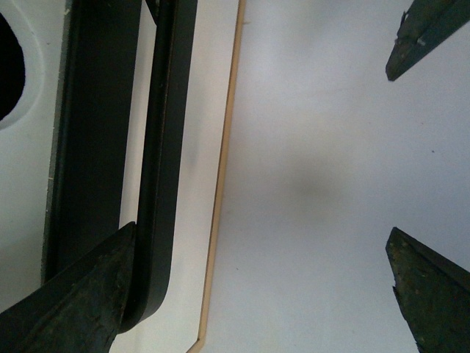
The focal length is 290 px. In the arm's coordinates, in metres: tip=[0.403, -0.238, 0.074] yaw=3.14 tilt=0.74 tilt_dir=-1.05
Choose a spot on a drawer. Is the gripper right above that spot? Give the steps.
Drawer: pixel (23, 220)
Going straight down, the gripper lands at: (317, 225)
Error right in the image: about -0.061 m
Error up in the image: about 0.006 m
Image right, in the arm's axes = (cos(yaw), sin(yaw)) = (cos(3.14), sin(3.14)) = (-1.000, 0.002)
Image up, in the arm's axes = (-sin(yaw), cos(yaw)) = (-0.002, -1.000)
Move = error right * image right + error up * image up = -0.061 * (-1.000, 0.002) + 0.006 * (-0.002, -1.000) = (0.061, -0.006) m
New position = tip + move = (0.403, -0.238) + (0.061, -0.006) = (0.464, -0.244) m
Distance to move = sqrt(0.061^2 + (-0.006)^2) = 0.061 m
Lined up (within 0.02 m)? 0.061 >= 0.02, so no
